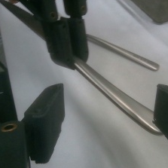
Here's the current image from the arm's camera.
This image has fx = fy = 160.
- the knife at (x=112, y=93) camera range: 13.3 cm.
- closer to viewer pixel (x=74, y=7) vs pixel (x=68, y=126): Pixel (x=74, y=7).
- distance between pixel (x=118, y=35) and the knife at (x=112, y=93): 15.2 cm.
